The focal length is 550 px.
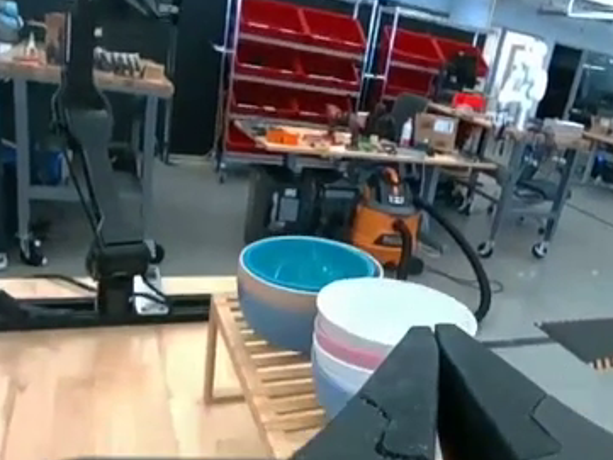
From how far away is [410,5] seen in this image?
17.272 feet

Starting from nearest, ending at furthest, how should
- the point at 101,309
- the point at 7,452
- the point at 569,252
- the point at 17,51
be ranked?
the point at 7,452 → the point at 101,309 → the point at 17,51 → the point at 569,252

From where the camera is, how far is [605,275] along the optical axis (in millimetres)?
3967

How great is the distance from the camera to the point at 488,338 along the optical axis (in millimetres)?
2823

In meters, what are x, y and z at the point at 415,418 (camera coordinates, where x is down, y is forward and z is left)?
(0.023, 0.065, -0.013)

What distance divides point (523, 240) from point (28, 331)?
4.224m

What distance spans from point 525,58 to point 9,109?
305.6cm

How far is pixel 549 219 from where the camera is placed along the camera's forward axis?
4.206m

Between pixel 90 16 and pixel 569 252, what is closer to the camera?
pixel 90 16

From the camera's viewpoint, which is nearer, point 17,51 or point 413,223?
point 17,51

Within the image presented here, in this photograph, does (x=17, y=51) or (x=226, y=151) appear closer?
(x=17, y=51)

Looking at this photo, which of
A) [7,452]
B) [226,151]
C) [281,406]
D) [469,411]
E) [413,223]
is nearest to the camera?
[469,411]

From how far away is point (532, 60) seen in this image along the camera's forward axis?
11.758 feet

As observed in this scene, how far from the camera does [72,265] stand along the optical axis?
3.008m

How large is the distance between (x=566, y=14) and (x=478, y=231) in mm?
3070

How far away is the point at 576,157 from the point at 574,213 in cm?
181.1

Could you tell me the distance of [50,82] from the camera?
2.725 meters

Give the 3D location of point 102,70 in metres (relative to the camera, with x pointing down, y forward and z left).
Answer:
(-0.780, 2.860, 0.985)

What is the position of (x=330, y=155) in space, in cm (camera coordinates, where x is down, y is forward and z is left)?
(-45.3, 337.7, -15.6)

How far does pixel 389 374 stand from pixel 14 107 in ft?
10.402

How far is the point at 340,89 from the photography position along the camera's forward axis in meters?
4.820

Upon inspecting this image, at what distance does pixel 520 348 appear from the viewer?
2.764 m

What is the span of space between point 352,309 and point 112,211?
0.577 meters
